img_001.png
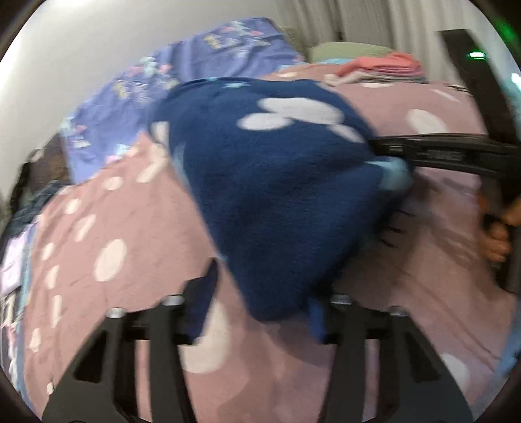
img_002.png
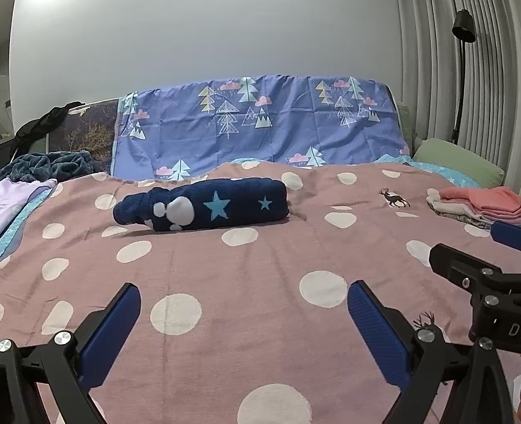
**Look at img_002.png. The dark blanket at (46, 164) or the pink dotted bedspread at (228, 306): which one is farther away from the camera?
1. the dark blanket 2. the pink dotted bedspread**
1

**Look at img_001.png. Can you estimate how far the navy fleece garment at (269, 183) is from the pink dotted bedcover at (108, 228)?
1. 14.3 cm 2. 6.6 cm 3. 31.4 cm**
3

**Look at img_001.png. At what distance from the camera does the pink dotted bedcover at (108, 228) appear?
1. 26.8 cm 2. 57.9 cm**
1

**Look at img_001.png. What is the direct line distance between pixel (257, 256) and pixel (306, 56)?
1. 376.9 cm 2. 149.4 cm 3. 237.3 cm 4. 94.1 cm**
2

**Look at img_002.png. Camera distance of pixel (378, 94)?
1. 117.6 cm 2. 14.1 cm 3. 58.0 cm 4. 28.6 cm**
1

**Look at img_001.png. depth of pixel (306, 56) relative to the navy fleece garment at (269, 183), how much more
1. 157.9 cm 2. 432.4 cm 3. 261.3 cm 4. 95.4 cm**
4

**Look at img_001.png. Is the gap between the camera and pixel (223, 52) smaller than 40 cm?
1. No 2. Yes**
1

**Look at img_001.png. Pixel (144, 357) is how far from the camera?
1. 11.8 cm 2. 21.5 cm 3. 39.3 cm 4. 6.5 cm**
1

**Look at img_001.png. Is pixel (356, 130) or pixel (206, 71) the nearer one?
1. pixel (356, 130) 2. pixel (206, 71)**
1

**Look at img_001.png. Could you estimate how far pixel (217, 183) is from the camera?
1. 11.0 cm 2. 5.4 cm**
1

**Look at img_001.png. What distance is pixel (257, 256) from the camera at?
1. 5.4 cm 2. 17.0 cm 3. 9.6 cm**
3

